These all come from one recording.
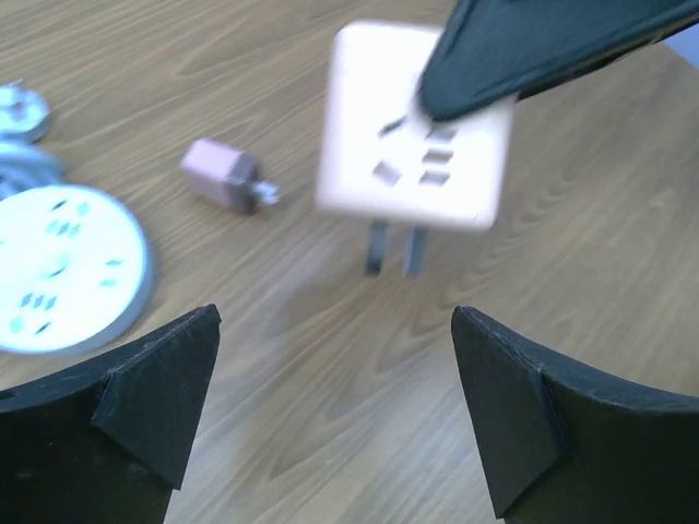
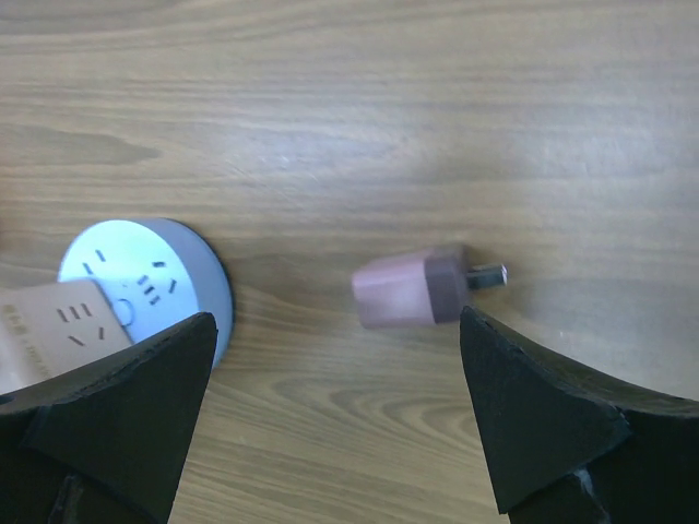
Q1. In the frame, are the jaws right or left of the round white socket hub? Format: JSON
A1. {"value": "right"}

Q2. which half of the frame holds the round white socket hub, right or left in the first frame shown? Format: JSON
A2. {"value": "left"}

